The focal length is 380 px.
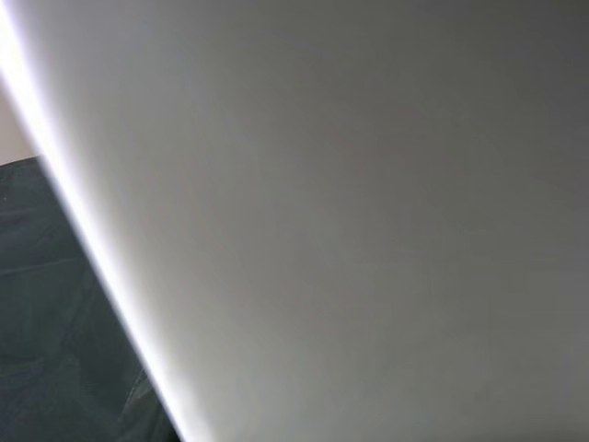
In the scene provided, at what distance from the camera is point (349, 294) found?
92 mm

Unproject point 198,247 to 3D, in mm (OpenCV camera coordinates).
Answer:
(-24, 6, 93)

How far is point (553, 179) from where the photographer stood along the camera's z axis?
0.079 meters

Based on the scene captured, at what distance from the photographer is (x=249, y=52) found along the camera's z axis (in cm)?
7.6

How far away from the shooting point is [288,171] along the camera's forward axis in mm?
84

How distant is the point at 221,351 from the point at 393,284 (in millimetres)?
50

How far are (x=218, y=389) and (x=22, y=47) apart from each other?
10.0 cm

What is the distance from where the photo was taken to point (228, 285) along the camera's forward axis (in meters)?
0.095

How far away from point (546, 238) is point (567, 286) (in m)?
0.013

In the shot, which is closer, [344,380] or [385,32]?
[385,32]

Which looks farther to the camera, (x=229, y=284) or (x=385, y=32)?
(x=229, y=284)

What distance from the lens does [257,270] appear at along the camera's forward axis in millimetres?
93

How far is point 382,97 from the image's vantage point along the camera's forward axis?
3.00 inches

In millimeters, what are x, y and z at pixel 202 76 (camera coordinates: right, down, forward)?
(-20, -31, 80)

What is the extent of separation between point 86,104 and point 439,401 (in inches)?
4.54

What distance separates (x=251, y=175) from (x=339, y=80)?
28mm

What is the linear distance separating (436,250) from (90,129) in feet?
0.282

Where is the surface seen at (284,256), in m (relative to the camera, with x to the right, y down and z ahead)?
(-0.003, 0.008, 0.091)

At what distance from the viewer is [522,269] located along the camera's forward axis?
0.282 feet

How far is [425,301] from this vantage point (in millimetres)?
90
